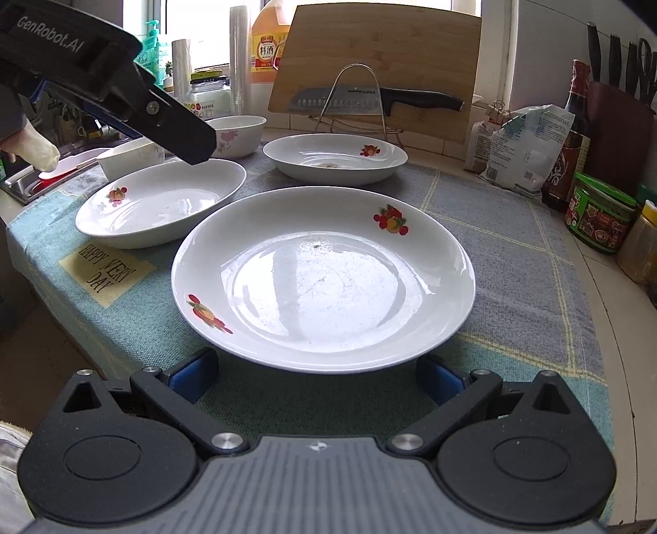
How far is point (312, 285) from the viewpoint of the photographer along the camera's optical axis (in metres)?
0.192

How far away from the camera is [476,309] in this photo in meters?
0.184

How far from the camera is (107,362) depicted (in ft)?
0.499

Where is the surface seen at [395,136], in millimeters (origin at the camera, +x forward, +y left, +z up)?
(503, -141, 264)

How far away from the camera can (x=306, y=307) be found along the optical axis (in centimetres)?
17.7

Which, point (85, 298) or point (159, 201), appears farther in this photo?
point (159, 201)

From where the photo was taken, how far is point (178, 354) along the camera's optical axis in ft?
0.496

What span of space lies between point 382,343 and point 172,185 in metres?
0.298

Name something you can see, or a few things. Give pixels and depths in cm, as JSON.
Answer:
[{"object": "towel", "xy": [513, 246], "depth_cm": 25.2}]

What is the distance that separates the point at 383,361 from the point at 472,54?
49.5 cm

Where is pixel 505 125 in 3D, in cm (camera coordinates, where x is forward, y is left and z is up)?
(33.8, -27.1, 22.5)

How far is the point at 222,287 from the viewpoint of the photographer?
0.598 ft

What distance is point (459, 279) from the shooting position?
0.165 meters

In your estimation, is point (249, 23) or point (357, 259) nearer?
point (357, 259)

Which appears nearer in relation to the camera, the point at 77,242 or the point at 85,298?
the point at 85,298

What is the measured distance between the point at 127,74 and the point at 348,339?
151mm

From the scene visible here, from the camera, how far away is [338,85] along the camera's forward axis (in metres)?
0.433

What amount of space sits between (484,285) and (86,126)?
1.305m
